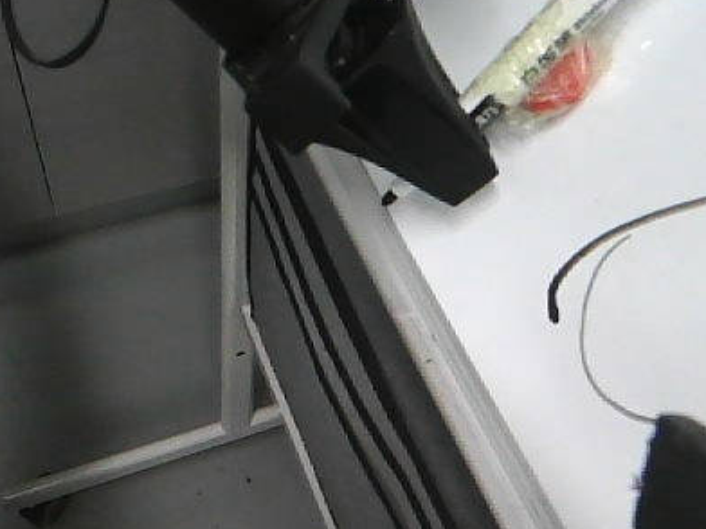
Relative to the camera, the spot at column 562, row 238 sits at a depth of 11.8 inches.
Between the spot at column 128, row 188 and the spot at column 647, row 117, the distance is 43.2 inches.
In camera coordinates, the spot at column 586, row 166 has a depth of 11.7 inches.
The spot at column 47, row 456 lies at roughly 46.4 inches from the camera.
Comparing the spot at column 245, row 324 and the spot at column 647, row 117, the smaller distance from the camera belongs to the spot at column 647, row 117.
The distance from the camera to the spot at column 128, row 188 exceeds that to the spot at column 699, row 495 by 46.9 inches.
Measured point to point, the spot at column 47, row 456 and the spot at column 586, row 166 are 41.3 inches apart.
